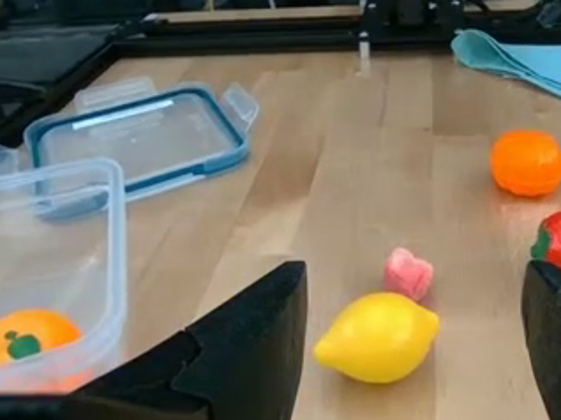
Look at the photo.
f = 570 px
Q: Width of the yellow fruit located at (374, 345) please. (Unit: cm) Leave out the unit.
A: 4.5
Q: Which one's nearer, the yellow fruit located at (374, 345) or the orange fruit located at (528, 157)?
A: yellow fruit
